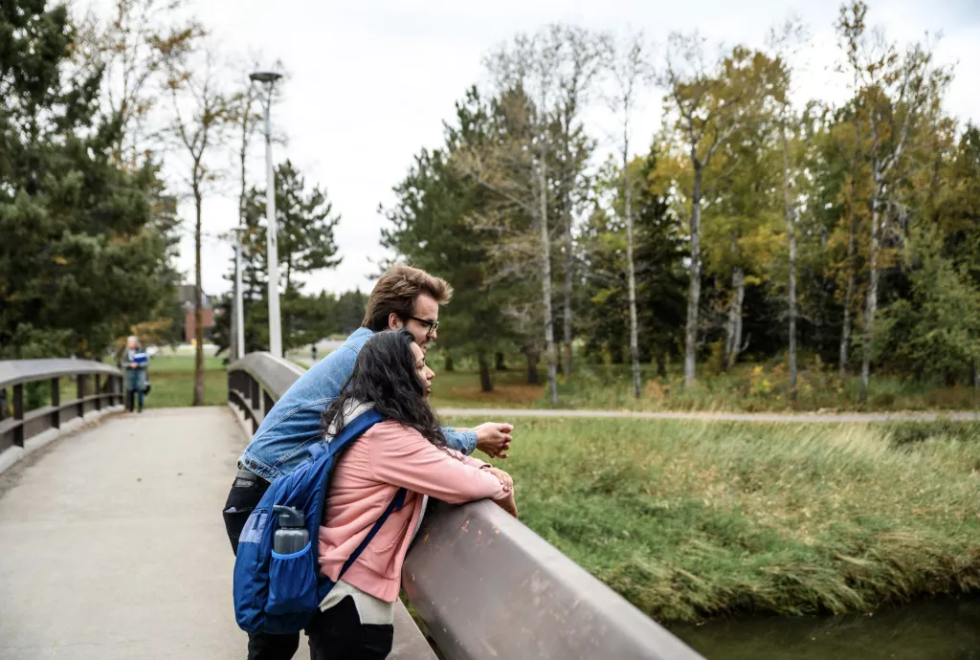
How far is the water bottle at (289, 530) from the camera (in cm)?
223.6
